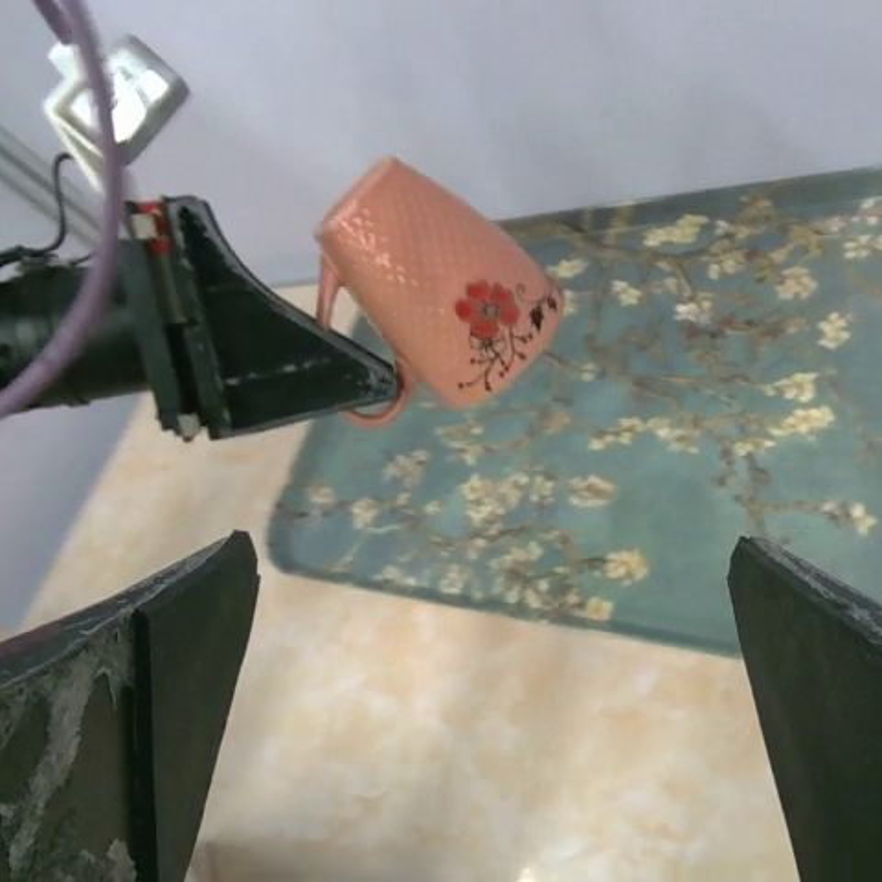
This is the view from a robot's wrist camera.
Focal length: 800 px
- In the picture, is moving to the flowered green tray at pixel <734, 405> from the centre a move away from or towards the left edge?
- away from
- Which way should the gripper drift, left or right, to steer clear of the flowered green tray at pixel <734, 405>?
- left
